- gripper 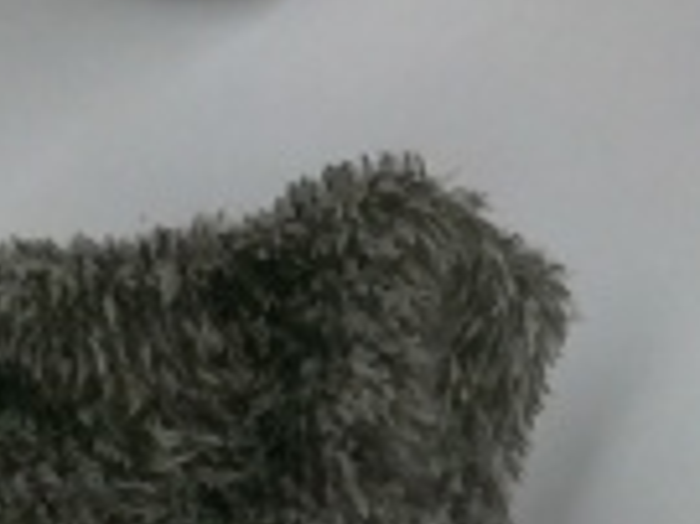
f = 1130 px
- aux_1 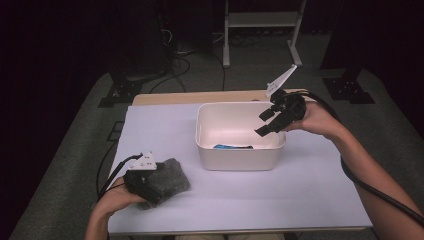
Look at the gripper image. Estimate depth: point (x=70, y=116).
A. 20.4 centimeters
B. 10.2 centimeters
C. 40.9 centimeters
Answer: A
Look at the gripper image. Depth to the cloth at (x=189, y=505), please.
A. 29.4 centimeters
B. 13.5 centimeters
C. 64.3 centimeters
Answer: B
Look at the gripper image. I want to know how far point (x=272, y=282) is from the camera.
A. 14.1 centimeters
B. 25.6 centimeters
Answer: A
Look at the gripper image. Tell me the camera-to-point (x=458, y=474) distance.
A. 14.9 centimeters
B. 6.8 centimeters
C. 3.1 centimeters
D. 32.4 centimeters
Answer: A
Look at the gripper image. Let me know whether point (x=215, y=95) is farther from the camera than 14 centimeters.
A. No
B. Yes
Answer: B
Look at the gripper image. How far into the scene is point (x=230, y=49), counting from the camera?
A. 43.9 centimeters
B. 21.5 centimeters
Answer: B
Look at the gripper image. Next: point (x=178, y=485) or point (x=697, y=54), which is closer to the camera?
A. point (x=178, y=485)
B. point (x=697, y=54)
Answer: A
